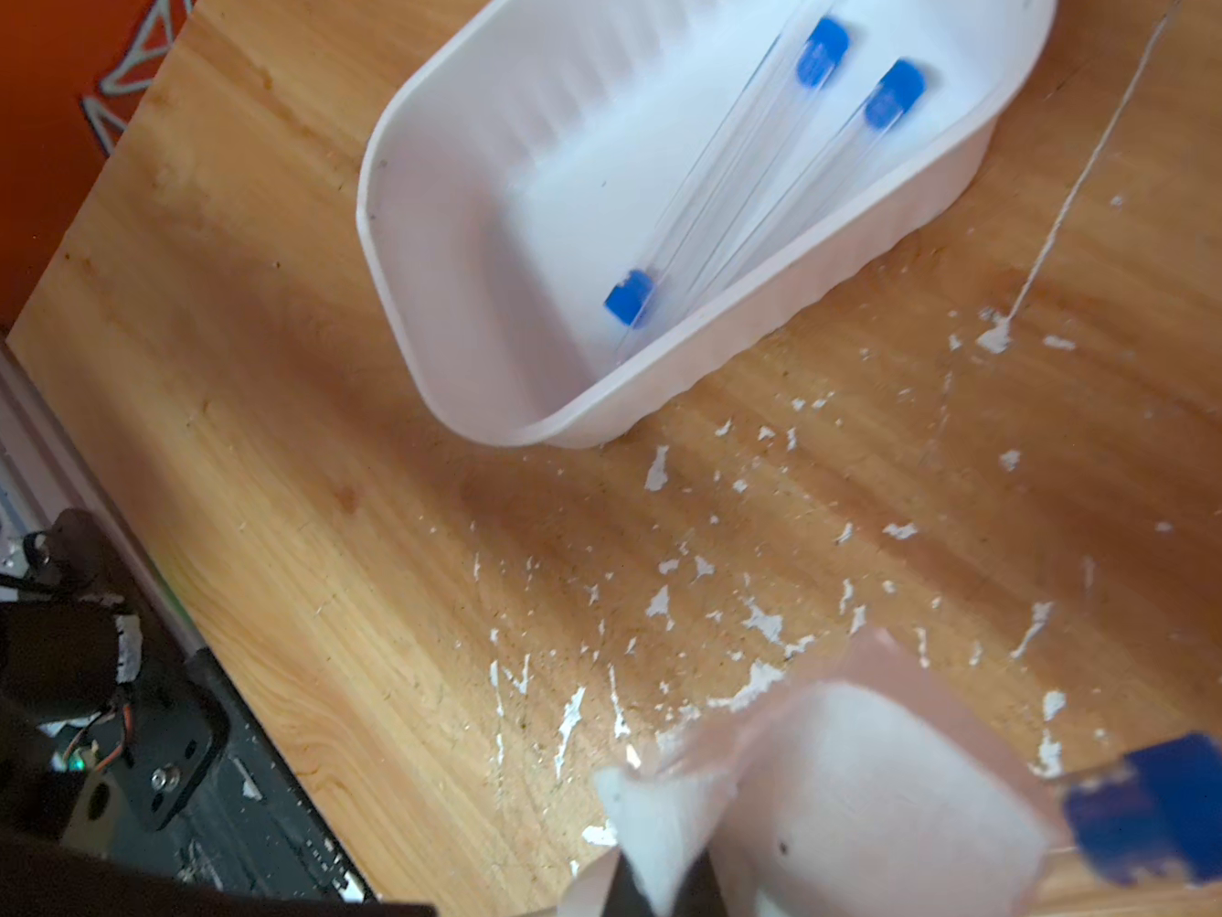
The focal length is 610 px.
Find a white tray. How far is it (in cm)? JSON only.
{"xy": [534, 145], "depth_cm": 30.0}
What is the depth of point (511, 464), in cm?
29.7
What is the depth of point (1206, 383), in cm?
20.8
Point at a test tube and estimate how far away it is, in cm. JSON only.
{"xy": [766, 119], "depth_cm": 27.0}
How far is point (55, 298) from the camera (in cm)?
44.7
